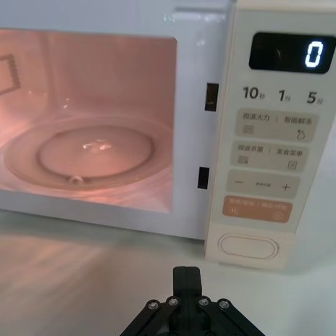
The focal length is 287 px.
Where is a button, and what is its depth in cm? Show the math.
Pixel: (248, 245)
Opposite edges: (218, 243), (278, 250)
Apparent size = √((278 - 218)² + (250 - 243)²) = 60 px
True size ≈ 6.5 cm
Distance = focal length · true size / apparent size = 287 · 6.5 / 60 = 31.1 cm
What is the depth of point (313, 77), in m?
0.215
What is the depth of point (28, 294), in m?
0.299
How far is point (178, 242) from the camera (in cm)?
36.8
